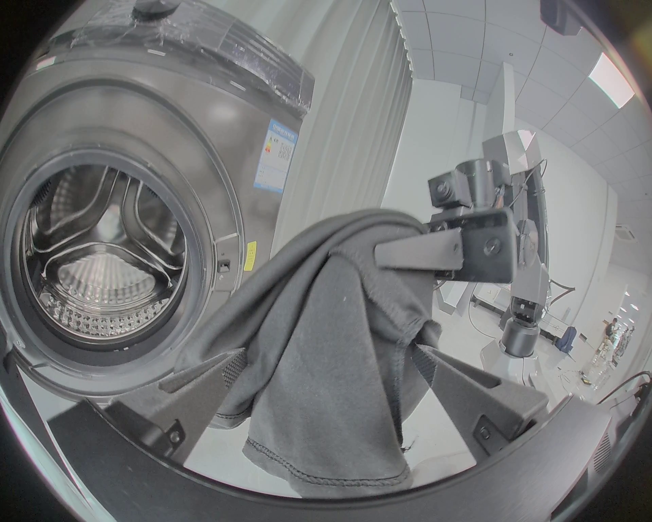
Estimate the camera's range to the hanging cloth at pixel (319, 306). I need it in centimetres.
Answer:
around 7.9 cm
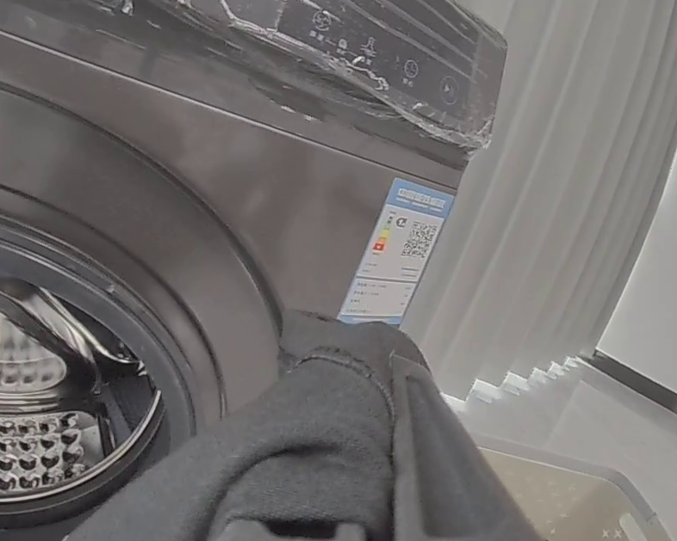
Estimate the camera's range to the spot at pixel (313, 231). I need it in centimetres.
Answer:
around 27.2 cm
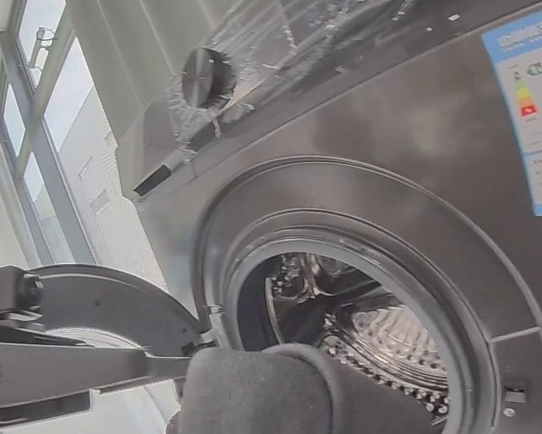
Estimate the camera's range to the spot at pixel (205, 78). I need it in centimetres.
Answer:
around 31.3 cm
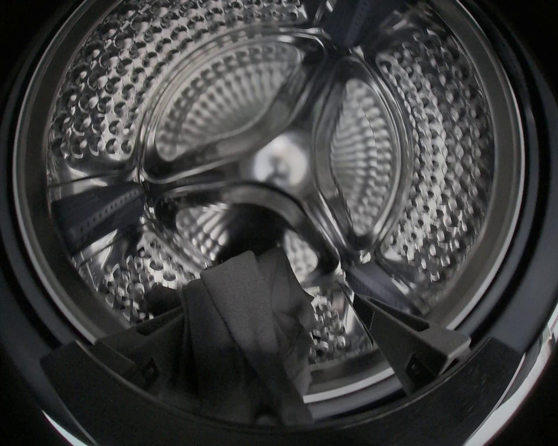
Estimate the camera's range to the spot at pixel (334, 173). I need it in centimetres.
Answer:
around 22.2 cm
